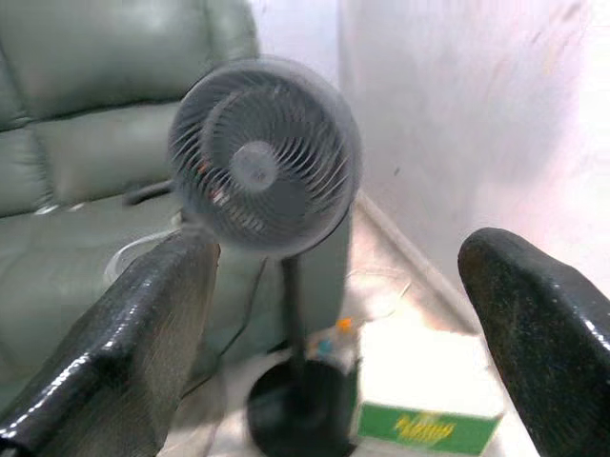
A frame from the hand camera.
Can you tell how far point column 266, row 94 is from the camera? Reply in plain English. Point column 266, row 94 appears at a camera distance of 46.8cm.
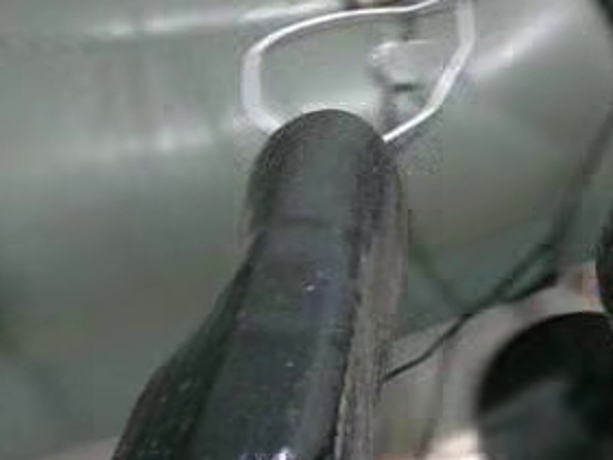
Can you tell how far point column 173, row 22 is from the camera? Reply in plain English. Point column 173, row 22 appears at a camera distance of 82.0cm.
